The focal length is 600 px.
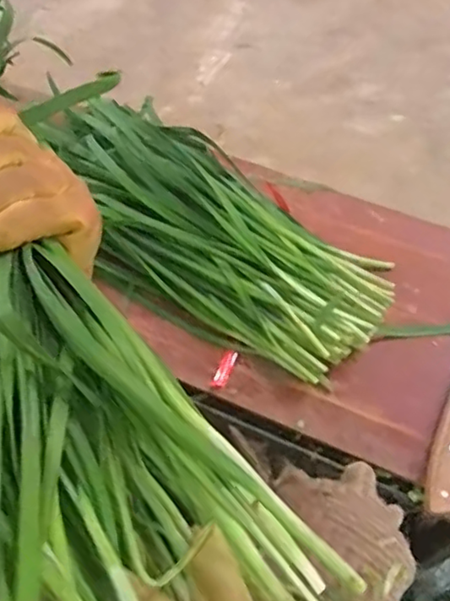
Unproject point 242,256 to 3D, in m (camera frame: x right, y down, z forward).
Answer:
(0.018, -0.044, 0.587)

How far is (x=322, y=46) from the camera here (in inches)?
54.39

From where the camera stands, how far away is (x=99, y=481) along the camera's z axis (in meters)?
0.274

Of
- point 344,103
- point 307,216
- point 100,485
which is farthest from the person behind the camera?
point 344,103

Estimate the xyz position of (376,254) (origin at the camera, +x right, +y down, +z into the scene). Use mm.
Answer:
(168, -51, 657)

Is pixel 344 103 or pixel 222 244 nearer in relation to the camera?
pixel 222 244

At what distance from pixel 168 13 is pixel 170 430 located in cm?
144.0

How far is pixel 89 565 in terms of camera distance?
0.277 meters

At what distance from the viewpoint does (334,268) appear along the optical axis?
58.5 centimetres

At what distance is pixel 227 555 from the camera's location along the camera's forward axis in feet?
0.951

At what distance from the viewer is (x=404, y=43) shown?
139.9 cm

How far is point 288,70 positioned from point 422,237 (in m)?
0.813

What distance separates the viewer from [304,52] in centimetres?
137.3

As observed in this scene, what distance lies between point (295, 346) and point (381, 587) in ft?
0.709

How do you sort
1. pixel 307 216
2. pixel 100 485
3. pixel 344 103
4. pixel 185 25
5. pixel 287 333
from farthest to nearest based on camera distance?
pixel 185 25, pixel 344 103, pixel 307 216, pixel 287 333, pixel 100 485

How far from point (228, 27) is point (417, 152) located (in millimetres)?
586

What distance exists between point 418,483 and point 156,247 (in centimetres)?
32.8

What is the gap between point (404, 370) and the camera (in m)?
0.589

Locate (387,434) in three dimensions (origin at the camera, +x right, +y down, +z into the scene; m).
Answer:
(0.156, 0.126, 0.591)

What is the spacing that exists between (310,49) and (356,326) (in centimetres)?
103.4

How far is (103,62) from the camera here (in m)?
1.346

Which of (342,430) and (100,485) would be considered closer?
(100,485)

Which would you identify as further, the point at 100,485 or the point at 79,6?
the point at 79,6
